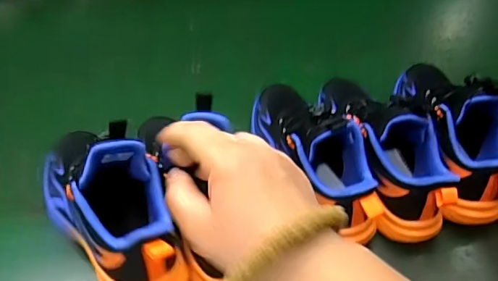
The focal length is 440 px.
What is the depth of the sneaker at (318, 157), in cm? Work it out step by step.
Edges: (259, 94), (377, 228)
Real size parallel to the image plane ≈ 21.6 cm
Size in pixels = √((377 − 259)² + (228 − 94)²) = 179 px
Distance from the camera = focal length × real size ÷ size in pixels = 440 × 21.6 ÷ 179 = 53.1 cm
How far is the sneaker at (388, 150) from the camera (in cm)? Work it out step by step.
Edges: (340, 77), (416, 242)
Real size parallel to the image plane ≈ 22.3 cm
Size in pixels = √((416 − 340)² + (242 − 77)²) = 182 px
Distance from the camera = focal length × real size ÷ size in pixels = 440 × 22.3 ÷ 182 = 53.9 cm
